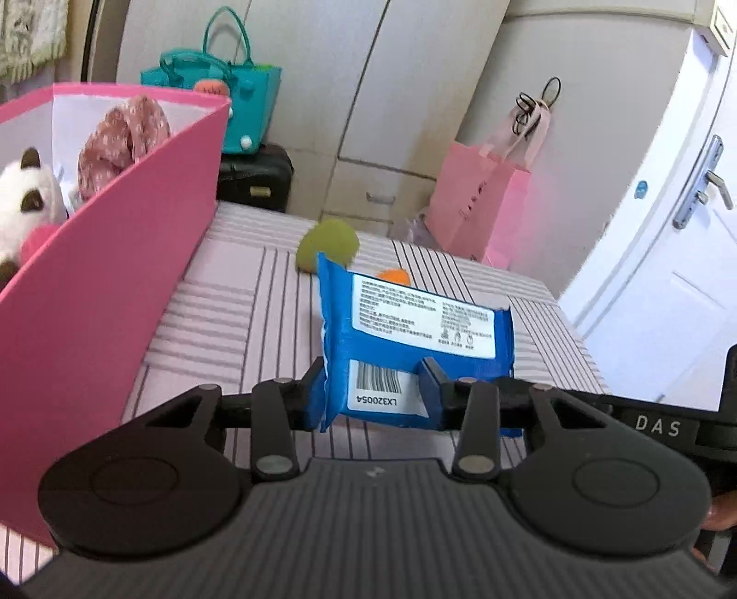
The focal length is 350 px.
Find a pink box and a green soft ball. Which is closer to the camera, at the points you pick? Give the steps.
Pink box: pixel (80, 313), depth ≈ 8.8 cm
Green soft ball: pixel (334, 237), depth ≈ 27.2 cm
Depths: 8.8 < 27.2
Closer to the camera: pink box
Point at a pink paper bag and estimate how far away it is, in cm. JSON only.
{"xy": [474, 217], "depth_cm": 74.8}
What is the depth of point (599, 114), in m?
0.502
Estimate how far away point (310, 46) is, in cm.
74.2
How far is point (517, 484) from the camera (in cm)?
5.1
